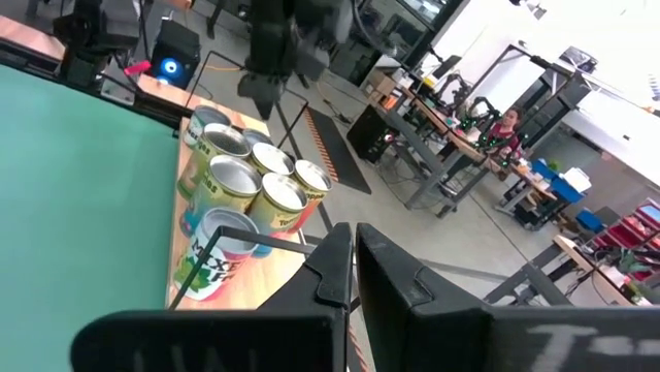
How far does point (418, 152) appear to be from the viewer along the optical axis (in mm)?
3391

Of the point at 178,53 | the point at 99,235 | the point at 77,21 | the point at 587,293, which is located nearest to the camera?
the point at 99,235

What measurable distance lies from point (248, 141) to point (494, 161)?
3309mm

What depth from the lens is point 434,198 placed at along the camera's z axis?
3.524 metres

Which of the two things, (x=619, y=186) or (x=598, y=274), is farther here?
(x=619, y=186)

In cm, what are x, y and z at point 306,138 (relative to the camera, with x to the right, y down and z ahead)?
(-19.9, -43.9, 318.9)

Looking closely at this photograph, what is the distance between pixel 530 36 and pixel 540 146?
150.2 centimetres

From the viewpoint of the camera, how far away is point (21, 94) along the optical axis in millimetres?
473

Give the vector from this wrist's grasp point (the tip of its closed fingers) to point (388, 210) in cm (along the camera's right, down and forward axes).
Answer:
(52.2, 20.0, 285.3)

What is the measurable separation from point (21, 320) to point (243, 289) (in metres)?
0.198

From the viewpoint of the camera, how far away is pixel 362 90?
5.114 m

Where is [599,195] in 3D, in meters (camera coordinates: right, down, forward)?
(3.635, 0.139, 4.433)

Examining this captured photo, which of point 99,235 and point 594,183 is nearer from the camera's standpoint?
point 99,235

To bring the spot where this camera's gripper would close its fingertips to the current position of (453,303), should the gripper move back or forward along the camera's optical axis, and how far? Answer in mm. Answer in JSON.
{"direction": "back", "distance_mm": 49}

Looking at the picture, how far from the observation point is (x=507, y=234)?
14.019ft

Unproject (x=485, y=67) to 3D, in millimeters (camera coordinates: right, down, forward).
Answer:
(1866, -1393, 3951)

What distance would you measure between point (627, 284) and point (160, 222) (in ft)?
8.367

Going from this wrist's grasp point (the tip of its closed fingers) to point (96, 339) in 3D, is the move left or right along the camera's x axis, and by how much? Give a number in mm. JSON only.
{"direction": "left", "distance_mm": 35}

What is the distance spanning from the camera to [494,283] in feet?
9.950

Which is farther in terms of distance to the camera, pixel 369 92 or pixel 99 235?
pixel 369 92

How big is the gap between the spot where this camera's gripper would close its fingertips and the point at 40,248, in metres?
0.382

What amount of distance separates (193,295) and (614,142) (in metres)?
5.612

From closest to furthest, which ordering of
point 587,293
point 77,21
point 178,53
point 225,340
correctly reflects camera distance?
point 225,340
point 77,21
point 178,53
point 587,293

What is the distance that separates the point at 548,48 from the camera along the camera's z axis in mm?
4422

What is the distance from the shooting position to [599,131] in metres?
4.418

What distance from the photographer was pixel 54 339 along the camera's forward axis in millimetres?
290

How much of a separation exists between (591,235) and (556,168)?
3.174 ft
